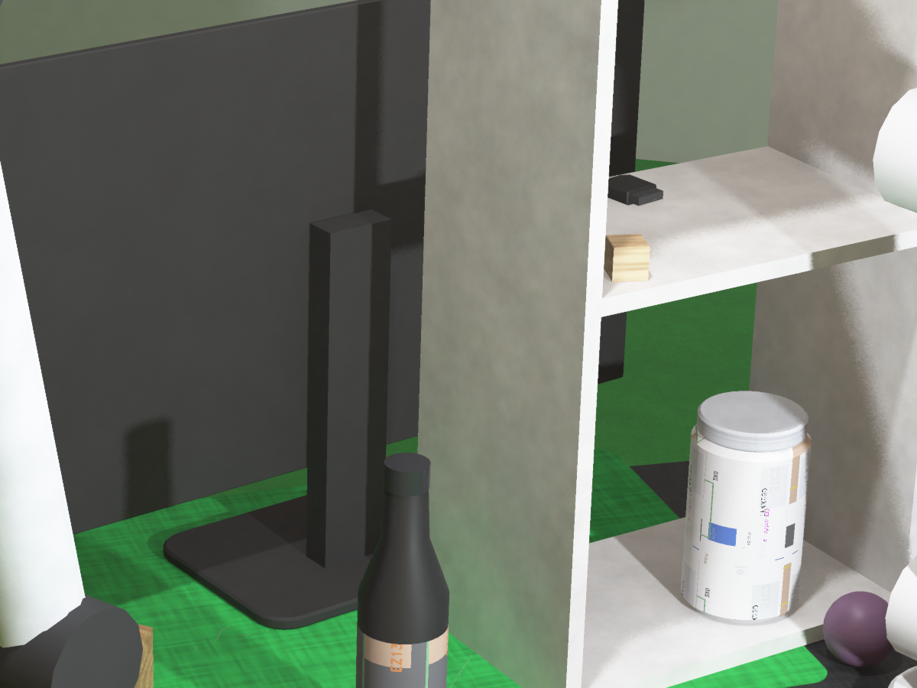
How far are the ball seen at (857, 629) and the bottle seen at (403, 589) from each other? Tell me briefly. Just about 39 cm.
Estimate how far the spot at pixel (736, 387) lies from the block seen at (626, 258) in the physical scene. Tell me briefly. About 257 cm, straight-line.
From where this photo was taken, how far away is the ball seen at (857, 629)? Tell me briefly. Around 215 cm.
